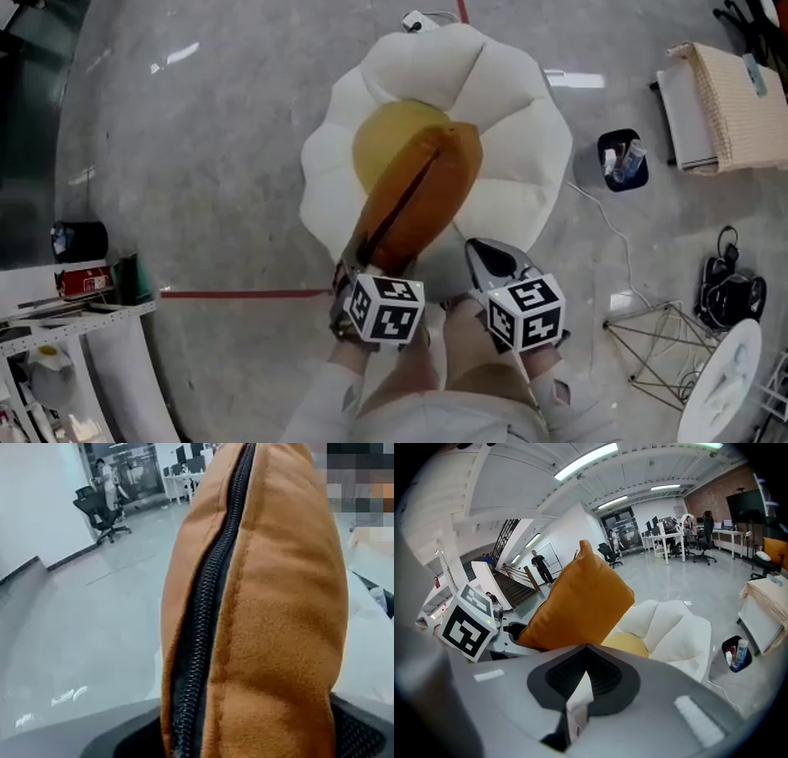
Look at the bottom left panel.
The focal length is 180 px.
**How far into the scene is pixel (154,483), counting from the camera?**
Roughly 476.9 cm

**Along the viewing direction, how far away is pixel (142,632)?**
Roughly 123.8 cm

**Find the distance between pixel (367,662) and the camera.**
Roughly 22.7 cm

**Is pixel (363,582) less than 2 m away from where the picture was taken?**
Yes

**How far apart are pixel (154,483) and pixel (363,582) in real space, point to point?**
Roughly 551.8 cm

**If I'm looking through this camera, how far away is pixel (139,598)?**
Roughly 156.9 cm

